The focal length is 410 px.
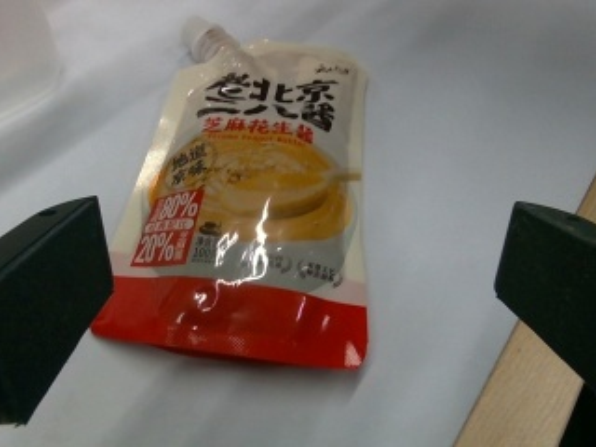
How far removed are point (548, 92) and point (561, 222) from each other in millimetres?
172

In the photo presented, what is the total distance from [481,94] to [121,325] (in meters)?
0.20

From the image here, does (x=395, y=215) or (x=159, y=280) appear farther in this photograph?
(x=395, y=215)

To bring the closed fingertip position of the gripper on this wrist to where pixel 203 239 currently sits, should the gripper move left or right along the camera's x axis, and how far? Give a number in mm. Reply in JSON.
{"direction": "left", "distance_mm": 35}

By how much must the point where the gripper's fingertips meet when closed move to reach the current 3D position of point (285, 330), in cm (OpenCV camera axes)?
(-0.7, 3.1, 1.2)

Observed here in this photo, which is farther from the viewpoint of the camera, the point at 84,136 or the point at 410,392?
the point at 84,136

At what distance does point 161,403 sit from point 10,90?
15.0cm

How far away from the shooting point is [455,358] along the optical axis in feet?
0.46

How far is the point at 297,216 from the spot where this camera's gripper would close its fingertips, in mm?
30

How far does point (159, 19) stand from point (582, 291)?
0.781ft

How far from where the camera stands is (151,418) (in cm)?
12.1

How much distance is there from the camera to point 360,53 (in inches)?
8.74

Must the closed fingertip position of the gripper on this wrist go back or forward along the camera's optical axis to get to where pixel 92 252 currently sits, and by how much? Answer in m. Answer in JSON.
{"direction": "back", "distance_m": 0.040}

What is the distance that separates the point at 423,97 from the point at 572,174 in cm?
7.6

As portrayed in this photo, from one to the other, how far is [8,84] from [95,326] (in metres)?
0.12

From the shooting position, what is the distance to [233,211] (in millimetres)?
139

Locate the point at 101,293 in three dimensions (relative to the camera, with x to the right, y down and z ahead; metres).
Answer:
(-0.038, 0.013, 0.075)

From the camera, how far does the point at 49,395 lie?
0.398 ft

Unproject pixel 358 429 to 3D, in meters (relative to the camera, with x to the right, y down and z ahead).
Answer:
(0.018, 0.063, 0.125)

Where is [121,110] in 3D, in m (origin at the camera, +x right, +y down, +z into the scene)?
(-0.084, -0.054, 0.188)

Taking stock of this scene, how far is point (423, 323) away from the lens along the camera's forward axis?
145 millimetres

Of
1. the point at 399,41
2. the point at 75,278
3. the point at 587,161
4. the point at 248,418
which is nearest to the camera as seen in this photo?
the point at 75,278

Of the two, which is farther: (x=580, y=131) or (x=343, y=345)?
(x=580, y=131)

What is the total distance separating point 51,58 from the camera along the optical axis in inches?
7.15

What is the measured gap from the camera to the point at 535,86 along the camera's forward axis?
22.0 centimetres

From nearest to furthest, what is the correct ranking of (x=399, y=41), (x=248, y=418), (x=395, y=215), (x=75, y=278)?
(x=75, y=278), (x=248, y=418), (x=395, y=215), (x=399, y=41)

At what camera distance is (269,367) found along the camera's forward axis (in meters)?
0.13
